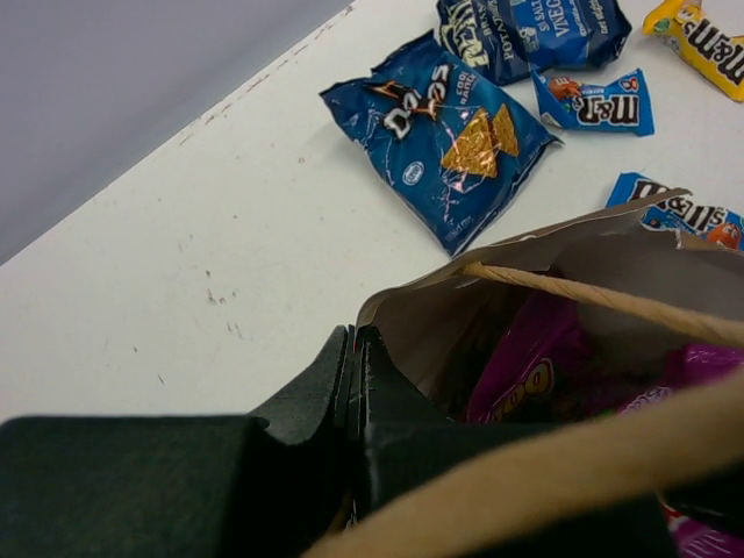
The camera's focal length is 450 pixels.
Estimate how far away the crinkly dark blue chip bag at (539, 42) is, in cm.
46.0
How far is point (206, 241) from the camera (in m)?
0.501
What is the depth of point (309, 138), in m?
0.526
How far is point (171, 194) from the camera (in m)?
0.537
